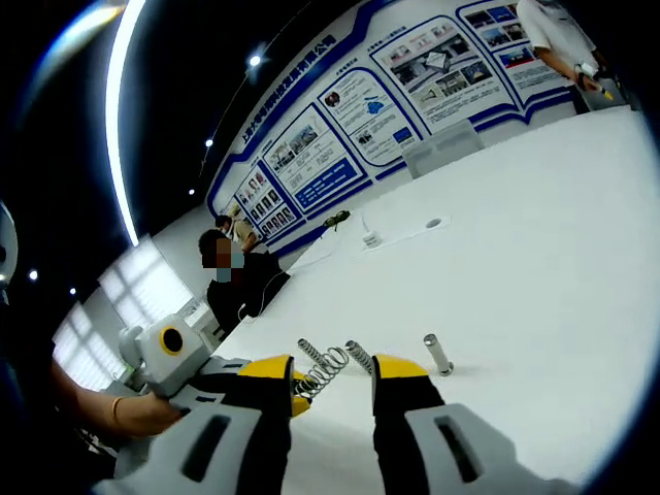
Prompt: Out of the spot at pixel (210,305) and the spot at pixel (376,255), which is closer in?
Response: spot at pixel (376,255)

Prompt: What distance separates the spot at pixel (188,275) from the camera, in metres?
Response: 3.800

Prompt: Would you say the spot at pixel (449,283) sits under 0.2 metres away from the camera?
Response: nope

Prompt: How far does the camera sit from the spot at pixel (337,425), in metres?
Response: 0.188

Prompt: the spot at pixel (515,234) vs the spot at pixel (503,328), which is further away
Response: spot at pixel (515,234)

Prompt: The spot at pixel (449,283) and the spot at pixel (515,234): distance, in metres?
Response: 0.139

